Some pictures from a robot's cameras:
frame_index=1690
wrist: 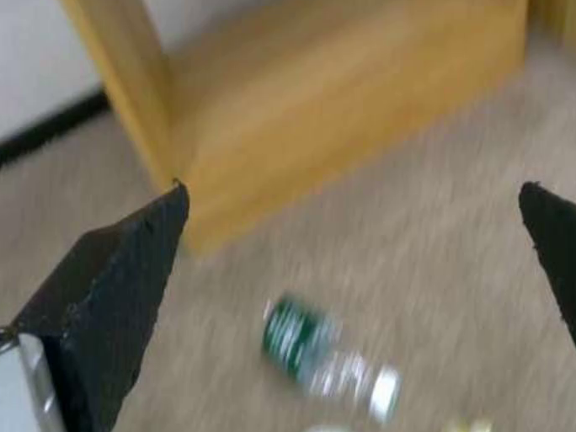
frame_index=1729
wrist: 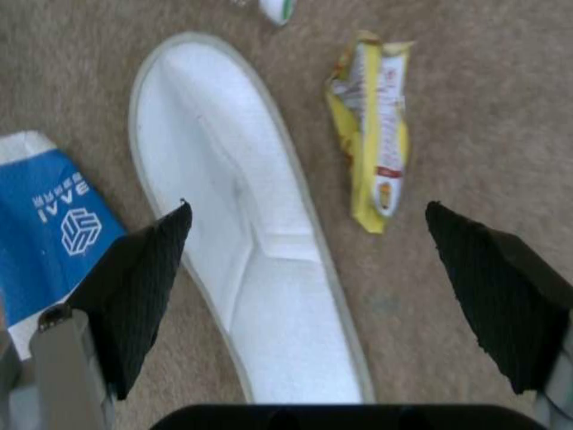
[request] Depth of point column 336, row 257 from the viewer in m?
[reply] That's 0.205 m.
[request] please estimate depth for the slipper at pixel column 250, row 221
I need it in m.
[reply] 0.201 m or so.
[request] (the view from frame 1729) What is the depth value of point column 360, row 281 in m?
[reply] Maybe 0.202 m.
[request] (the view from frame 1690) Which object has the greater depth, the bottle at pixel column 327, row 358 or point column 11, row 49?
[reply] point column 11, row 49
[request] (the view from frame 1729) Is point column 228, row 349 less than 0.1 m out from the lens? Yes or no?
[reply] No
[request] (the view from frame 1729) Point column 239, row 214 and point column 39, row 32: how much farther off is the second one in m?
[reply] Just about 0.047 m.
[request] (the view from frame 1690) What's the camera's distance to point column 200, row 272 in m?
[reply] Its depth is about 0.581 m.
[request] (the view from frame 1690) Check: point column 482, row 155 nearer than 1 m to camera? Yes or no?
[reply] Yes
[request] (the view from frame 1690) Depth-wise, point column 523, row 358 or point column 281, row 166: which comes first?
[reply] Point column 523, row 358.
